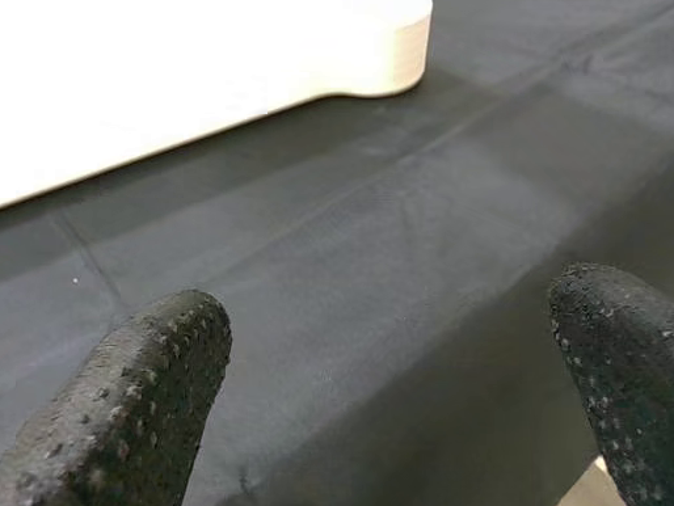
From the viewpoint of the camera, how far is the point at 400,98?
10.46 inches

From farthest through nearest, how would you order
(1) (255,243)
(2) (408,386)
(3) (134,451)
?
(1) (255,243), (2) (408,386), (3) (134,451)

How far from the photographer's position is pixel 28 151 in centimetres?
22.1

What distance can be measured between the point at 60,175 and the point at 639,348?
9.04 inches

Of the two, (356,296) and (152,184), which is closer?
(356,296)

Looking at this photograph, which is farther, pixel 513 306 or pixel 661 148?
pixel 661 148

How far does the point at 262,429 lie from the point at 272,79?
166 millimetres

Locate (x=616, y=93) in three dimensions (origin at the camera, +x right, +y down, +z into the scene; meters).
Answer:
(0.135, -0.077, 0.255)

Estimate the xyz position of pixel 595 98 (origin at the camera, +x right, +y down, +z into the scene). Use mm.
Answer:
(124, -74, 254)

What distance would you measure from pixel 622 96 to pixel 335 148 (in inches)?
5.60

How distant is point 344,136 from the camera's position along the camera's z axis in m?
0.247

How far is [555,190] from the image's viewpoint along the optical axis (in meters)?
0.212

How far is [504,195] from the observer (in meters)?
0.212

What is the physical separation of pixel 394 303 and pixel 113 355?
119 mm

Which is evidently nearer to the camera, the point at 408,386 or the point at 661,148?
the point at 408,386

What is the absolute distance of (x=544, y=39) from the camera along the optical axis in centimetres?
29.9

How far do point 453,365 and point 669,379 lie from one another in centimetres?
10.6

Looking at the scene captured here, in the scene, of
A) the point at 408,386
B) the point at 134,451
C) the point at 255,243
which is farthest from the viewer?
the point at 255,243

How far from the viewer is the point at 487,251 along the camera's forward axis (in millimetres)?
193

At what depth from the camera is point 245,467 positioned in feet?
0.485

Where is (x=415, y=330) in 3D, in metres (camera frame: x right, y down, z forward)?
(0.025, 0.025, 0.174)

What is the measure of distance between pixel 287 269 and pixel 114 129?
106 millimetres

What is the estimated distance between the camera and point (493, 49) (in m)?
0.295
